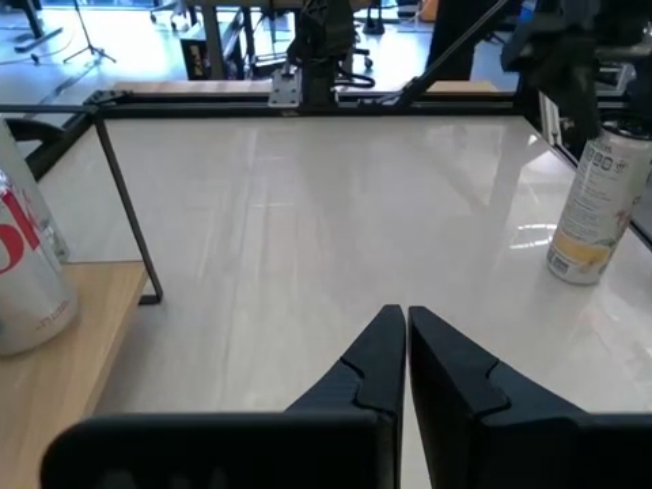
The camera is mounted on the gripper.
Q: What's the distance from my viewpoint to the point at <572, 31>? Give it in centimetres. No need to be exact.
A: 36 cm
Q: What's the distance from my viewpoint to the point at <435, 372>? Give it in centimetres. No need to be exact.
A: 8 cm
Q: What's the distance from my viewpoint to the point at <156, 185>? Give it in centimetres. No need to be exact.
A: 58 cm
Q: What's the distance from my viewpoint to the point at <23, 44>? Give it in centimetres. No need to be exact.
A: 348 cm
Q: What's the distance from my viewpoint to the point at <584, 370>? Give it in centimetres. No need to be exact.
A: 35 cm
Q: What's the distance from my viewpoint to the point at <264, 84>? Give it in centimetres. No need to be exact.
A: 83 cm
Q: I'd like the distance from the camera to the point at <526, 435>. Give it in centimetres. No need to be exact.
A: 4 cm
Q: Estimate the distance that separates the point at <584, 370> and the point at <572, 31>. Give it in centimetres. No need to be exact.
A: 29 cm
